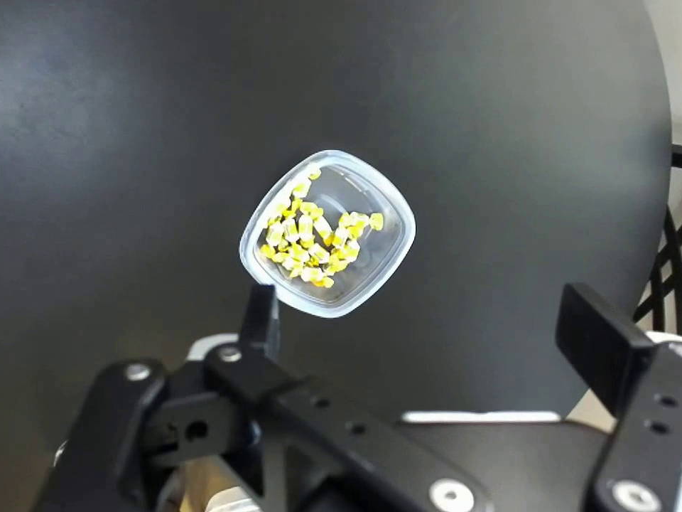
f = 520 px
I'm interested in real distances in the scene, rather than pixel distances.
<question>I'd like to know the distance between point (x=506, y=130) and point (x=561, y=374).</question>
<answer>44.8 centimeters or so.</answer>
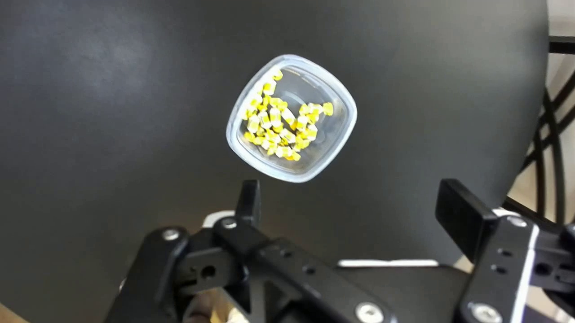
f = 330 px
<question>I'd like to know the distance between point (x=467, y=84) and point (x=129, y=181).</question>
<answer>60.3 centimeters or so.</answer>
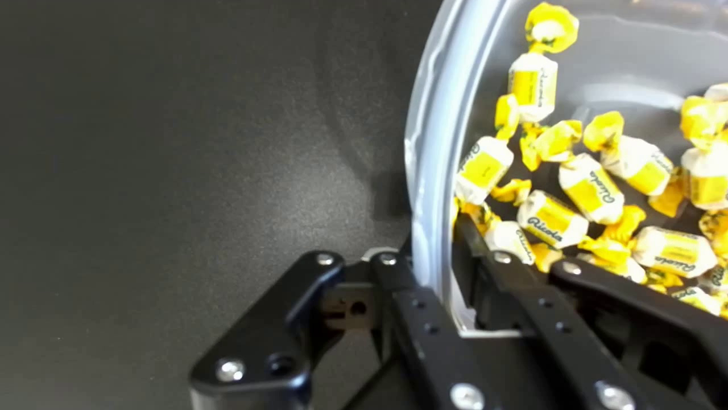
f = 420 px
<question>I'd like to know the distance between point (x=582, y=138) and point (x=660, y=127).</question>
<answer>3.2 centimeters or so.</answer>
